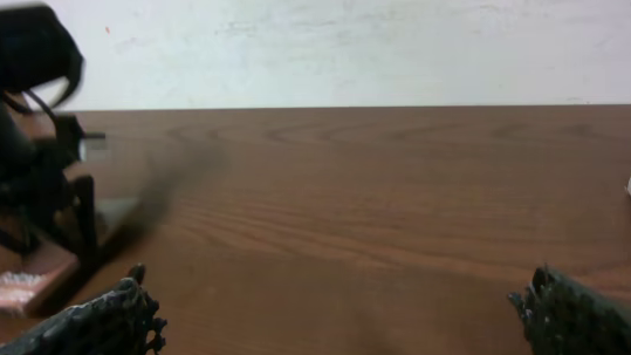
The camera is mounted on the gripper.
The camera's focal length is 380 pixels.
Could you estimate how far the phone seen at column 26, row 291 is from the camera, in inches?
13.2 inches.
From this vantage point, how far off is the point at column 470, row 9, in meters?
0.498 meters.
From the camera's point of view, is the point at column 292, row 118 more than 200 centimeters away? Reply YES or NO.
NO.
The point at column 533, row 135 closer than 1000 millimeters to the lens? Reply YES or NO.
YES.
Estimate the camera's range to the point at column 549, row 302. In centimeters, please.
8.3 centimeters.
